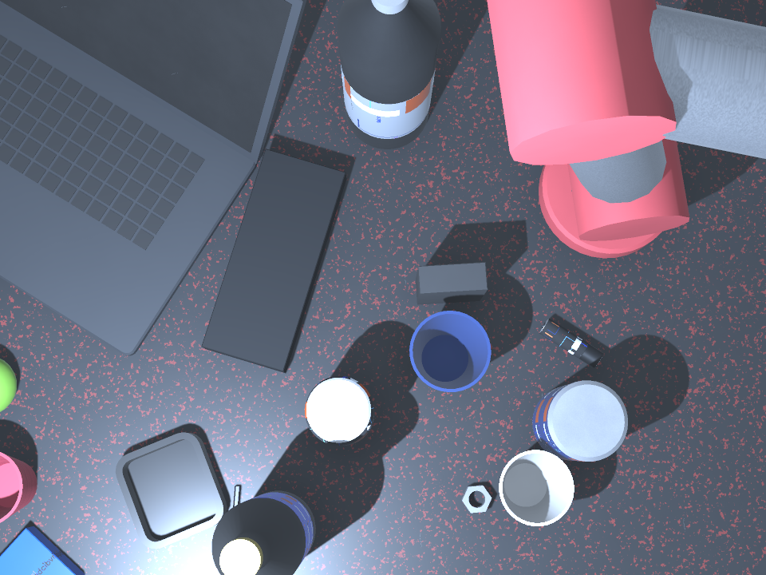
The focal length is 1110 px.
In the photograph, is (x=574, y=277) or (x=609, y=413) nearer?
(x=609, y=413)

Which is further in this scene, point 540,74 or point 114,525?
point 114,525

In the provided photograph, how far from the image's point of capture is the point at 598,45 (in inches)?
25.82

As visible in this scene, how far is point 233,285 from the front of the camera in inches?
43.68

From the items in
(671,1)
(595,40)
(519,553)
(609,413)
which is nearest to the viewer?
(595,40)

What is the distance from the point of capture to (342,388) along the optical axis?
0.998 m

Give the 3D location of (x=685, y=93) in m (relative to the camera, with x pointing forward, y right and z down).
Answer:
(0.676, 0.184, -0.118)

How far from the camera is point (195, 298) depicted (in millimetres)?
1139

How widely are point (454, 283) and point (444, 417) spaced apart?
152 mm

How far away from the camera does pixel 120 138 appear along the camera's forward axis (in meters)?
1.149

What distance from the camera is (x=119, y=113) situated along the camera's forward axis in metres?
1.153

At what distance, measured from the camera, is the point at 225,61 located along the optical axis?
1.069m

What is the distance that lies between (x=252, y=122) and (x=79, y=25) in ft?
0.681

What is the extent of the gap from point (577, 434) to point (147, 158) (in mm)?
516

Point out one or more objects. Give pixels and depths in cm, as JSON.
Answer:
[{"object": "can", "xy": [580, 422], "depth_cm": 101.3}, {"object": "tray", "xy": [171, 489], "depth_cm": 110.9}]

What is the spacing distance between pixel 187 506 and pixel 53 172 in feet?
1.210

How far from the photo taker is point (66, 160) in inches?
45.15

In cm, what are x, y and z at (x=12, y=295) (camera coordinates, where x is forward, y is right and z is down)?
(113.9, -38.1, 0.9)
